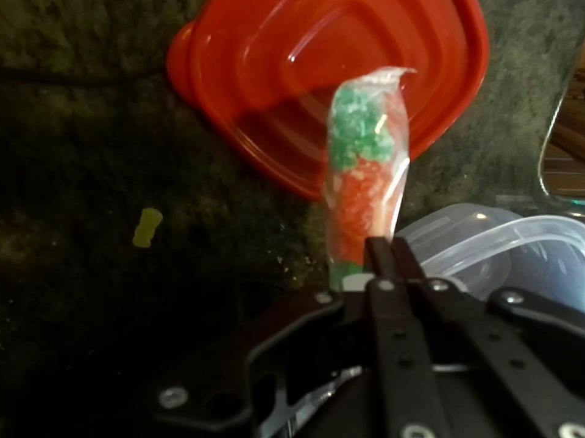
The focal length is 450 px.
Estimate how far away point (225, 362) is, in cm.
9.5
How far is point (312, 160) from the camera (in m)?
0.287
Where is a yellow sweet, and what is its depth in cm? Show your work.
Position in the image: (147, 227)
Endpoints: (139, 248), (155, 208)
Size in the image = sqrt((155 - 139)^2 + (248 - 208)^2) = 43 px
Real size ≈ 3.1 cm
Depth = focal length * real size / size in the image = 450 * 3.1 / 43 = 32.4 cm
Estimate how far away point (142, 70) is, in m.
0.255
